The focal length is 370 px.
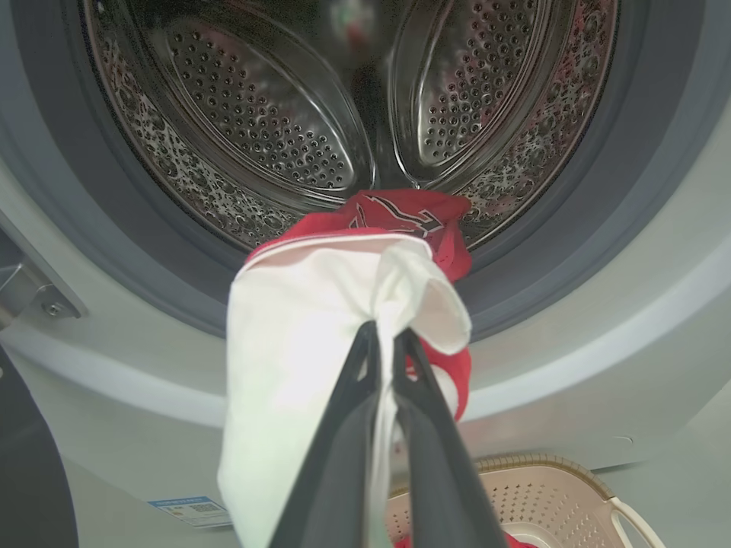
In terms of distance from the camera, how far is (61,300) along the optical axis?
0.198 meters

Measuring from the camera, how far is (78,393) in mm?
228

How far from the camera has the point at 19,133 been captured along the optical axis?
0.473 feet

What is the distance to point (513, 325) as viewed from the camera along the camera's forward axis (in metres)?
0.212

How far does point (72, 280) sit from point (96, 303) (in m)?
0.018

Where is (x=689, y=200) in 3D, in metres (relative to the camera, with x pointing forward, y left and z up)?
(0.172, -0.158, 0.036)

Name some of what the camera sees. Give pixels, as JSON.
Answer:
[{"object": "steel drum", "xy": [259, 113]}]

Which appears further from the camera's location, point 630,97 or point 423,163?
point 423,163

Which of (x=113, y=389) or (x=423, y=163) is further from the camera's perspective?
(x=423, y=163)

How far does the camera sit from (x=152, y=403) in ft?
0.791

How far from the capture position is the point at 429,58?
15.13 inches

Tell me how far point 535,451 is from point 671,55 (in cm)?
27.6

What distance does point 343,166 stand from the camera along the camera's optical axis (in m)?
0.457

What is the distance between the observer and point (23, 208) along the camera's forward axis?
16.6 centimetres

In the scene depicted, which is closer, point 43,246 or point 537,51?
point 43,246

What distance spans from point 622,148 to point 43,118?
0.255 metres

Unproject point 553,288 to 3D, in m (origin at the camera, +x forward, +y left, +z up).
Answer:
(0.205, -0.105, -0.008)

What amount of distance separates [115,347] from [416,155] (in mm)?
361
